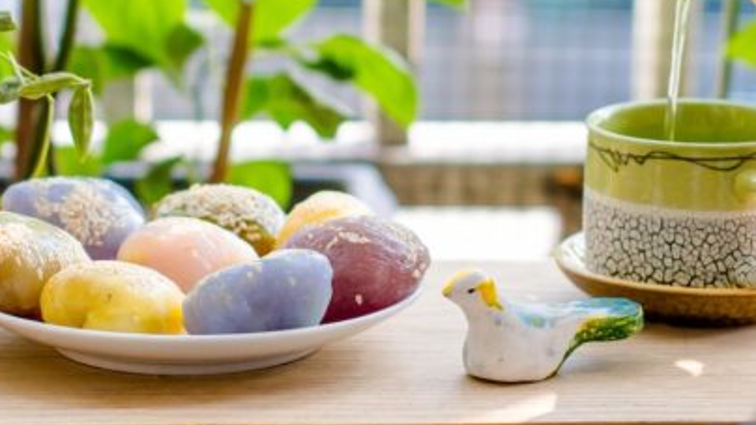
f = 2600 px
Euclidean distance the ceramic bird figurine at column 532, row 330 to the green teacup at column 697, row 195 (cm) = 9.2
